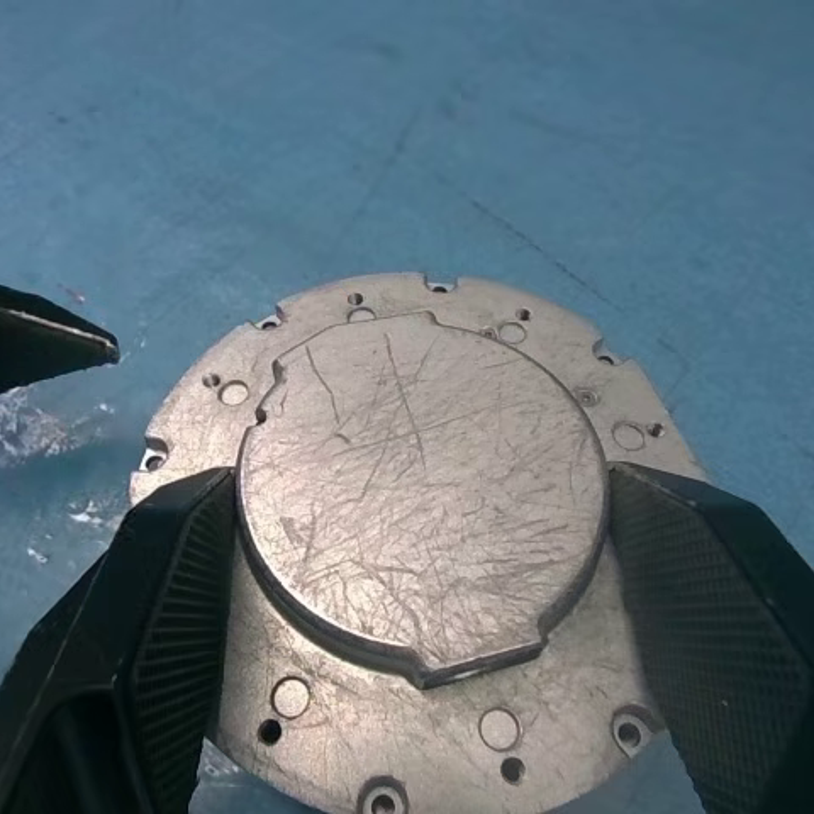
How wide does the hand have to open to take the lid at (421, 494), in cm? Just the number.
5.4

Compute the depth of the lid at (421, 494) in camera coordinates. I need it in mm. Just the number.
99

